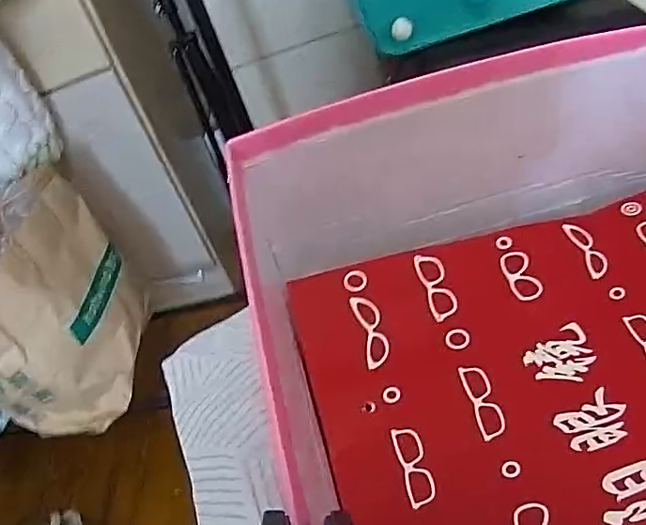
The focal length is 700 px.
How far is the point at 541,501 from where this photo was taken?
0.692 feet

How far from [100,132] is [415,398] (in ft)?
3.396

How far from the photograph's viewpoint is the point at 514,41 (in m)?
0.833

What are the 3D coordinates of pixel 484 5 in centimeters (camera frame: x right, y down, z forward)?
(20.0, -32.7, 82.2)

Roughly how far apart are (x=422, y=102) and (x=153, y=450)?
1.033 metres

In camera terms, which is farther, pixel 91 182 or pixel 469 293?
pixel 91 182

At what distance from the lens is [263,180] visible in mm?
273

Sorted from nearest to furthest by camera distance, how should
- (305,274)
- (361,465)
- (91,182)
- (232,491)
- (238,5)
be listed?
(361,465) → (232,491) → (305,274) → (238,5) → (91,182)

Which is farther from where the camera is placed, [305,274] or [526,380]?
[305,274]

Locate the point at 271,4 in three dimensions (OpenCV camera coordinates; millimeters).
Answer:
(-70, -374, 958)

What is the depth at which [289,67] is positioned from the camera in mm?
1026

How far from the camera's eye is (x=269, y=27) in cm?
98.1

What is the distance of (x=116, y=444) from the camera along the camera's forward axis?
1.193 metres

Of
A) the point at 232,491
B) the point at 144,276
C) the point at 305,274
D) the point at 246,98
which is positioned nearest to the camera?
the point at 232,491

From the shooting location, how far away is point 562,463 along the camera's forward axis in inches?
8.59

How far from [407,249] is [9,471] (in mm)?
1180

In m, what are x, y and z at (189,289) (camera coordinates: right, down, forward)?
(-0.264, 0.051, 1.370)

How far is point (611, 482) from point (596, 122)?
0.496 feet

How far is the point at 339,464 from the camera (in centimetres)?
24.0

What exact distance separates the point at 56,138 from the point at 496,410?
1047 millimetres

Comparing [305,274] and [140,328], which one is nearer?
[305,274]

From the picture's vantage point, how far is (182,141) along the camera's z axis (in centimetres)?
129.4

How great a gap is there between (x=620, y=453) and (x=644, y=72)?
160mm
